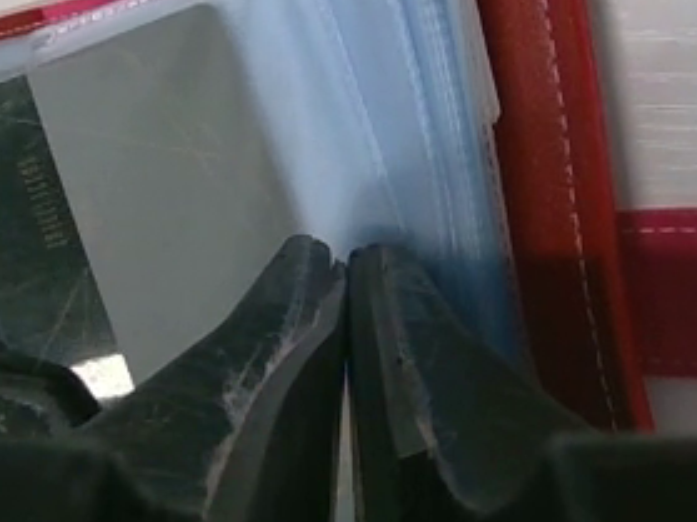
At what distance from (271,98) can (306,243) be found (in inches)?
0.90

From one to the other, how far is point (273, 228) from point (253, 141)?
13 millimetres

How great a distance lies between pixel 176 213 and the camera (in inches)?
6.46

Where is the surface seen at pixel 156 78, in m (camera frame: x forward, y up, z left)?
(0.160, 0.027, 0.029)

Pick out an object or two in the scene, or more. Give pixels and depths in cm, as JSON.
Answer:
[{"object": "silver-grey card", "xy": [163, 178], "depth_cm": 16.4}]

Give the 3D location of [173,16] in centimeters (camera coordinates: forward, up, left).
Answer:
(15.5, 3.6, 2.5)

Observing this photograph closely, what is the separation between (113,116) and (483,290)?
0.216ft

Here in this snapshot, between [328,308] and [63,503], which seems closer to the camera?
[63,503]

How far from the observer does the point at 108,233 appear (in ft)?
0.569

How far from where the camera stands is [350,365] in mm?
122

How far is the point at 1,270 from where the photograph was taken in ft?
0.635

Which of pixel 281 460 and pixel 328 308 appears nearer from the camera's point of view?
pixel 281 460

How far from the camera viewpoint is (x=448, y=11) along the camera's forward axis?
13.2 cm

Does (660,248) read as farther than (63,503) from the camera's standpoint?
Yes

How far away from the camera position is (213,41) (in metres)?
0.152

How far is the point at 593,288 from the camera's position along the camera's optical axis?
132mm

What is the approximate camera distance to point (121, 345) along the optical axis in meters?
0.179
